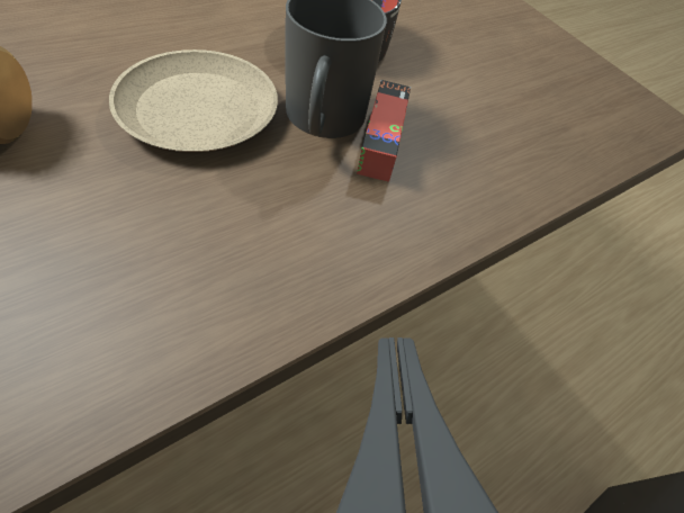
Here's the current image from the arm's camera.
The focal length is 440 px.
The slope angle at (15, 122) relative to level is 90 degrees.
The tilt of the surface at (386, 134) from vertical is 90 degrees.
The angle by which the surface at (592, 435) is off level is 0 degrees.
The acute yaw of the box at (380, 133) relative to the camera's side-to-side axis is 78 degrees.
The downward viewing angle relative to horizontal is 56 degrees.
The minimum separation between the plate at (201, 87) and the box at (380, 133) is 9cm.
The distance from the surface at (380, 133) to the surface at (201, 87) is 19cm.
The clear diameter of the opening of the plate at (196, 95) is 14cm.
